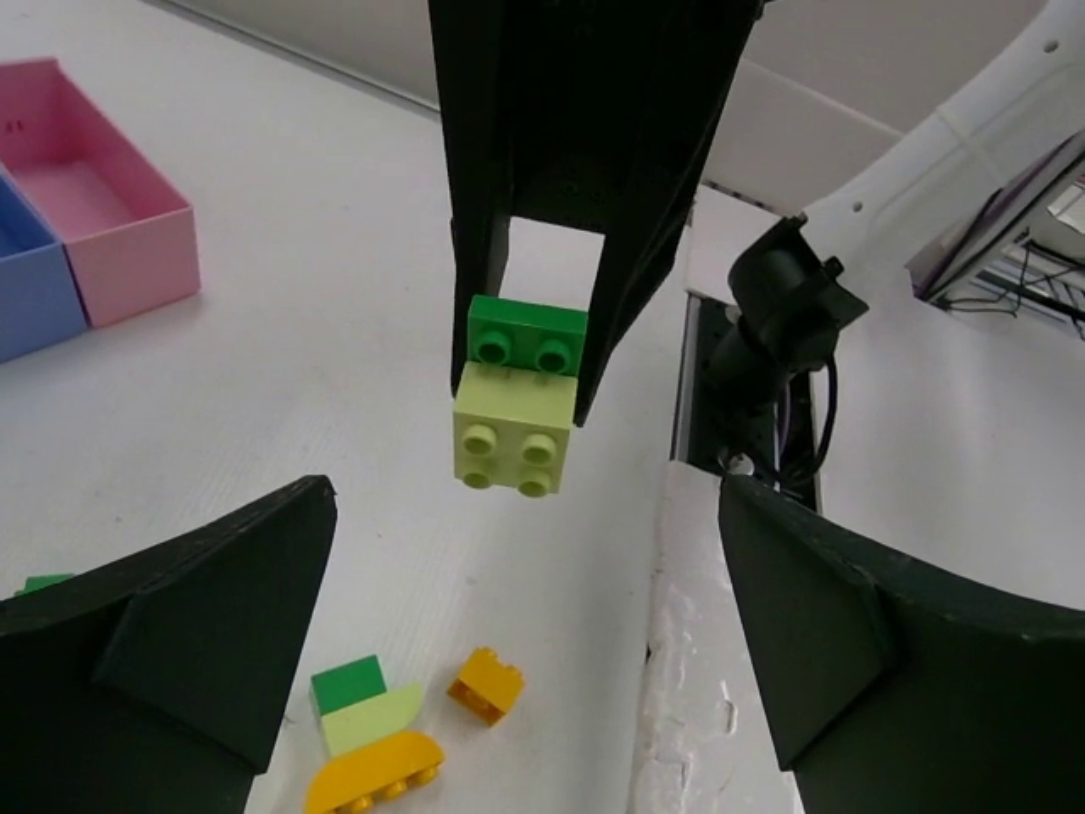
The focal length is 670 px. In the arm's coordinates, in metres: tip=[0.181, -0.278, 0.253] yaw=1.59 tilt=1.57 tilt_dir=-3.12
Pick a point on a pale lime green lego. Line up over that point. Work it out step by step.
Pale lime green lego: at (511, 414)
Going straight down, the gripper lands at: (408, 727)
Offset right in the picture: about -0.001 m
Offset up in the picture: about 0.030 m
Picture right, in the arm's axes = (cos(yaw), sin(yaw)) = (cos(1.59), sin(1.59)) = (-0.019, 1.000)
Picture up, in the arm's axes = (-sin(yaw), cos(yaw)) = (-1.000, -0.019)
Move = offset right * picture right + offset up * picture up = -0.001 * (-0.019, 1.000) + 0.030 * (-1.000, -0.019) = (-0.030, -0.002) m
Goal = tip + move = (0.181, -0.278) + (-0.030, -0.002) = (0.151, -0.280) m
Length of the move = sqrt((-0.030)^2 + (-0.002)^2) = 0.030 m
Lined up to begin with (within 0.02 m)? 0.030 >= 0.02, so no
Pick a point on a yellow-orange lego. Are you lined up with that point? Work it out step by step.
Yellow-orange lego: at (487, 685)
Going straight down, the gripper lands at: (408, 727)
Offset right in the picture: about 0.036 m
Offset up in the picture: about 0.023 m
Picture right, in the arm's axes = (cos(yaw), sin(yaw)) = (cos(1.59), sin(1.59)) = (-0.019, 1.000)
Picture up, in the arm's axes = (-sin(yaw), cos(yaw)) = (-1.000, -0.019)
Move = offset right * picture right + offset up * picture up = 0.036 * (-0.019, 1.000) + 0.023 * (-1.000, -0.019) = (-0.024, 0.036) m
Goal = tip + move = (0.181, -0.278) + (-0.024, 0.036) = (0.157, -0.242) m
Length of the move = sqrt((-0.024)^2 + 0.036^2) = 0.043 m
Lined up (within 0.02 m)? 0.043 >= 0.02, so no
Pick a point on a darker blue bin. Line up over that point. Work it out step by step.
Darker blue bin: at (39, 297)
Going straight down, the gripper lands at: (408, 727)
Offset right in the picture: about -0.236 m
Offset up in the picture: about 0.206 m
Picture right, in the arm's axes = (cos(yaw), sin(yaw)) = (cos(1.59), sin(1.59)) = (-0.019, 1.000)
Picture up, in the arm's axes = (-sin(yaw), cos(yaw)) = (-1.000, -0.019)
Move = offset right * picture right + offset up * picture up = -0.236 * (-0.019, 1.000) + 0.206 * (-1.000, -0.019) = (-0.202, -0.240) m
Goal = tip + move = (0.181, -0.278) + (-0.202, -0.240) = (-0.021, -0.518) m
Length of the move = sqrt((-0.202)^2 + (-0.240)^2) = 0.314 m
Lined up to begin with (within 0.02 m)? 0.314 >= 0.02, so no
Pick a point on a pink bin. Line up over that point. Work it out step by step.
Pink bin: at (126, 228)
Going straight down, the gripper lands at: (408, 727)
Offset right in the picture: about -0.199 m
Offset up in the picture: about 0.242 m
Picture right, in the arm's axes = (cos(yaw), sin(yaw)) = (cos(1.59), sin(1.59)) = (-0.019, 1.000)
Picture up, in the arm's axes = (-sin(yaw), cos(yaw)) = (-1.000, -0.019)
Move = offset right * picture right + offset up * picture up = -0.199 * (-0.019, 1.000) + 0.242 * (-1.000, -0.019) = (-0.238, -0.204) m
Goal = tip + move = (0.181, -0.278) + (-0.238, -0.204) = (-0.057, -0.482) m
Length of the move = sqrt((-0.238)^2 + (-0.204)^2) = 0.313 m
Lined up to begin with (within 0.02 m)? 0.313 >= 0.02, so no
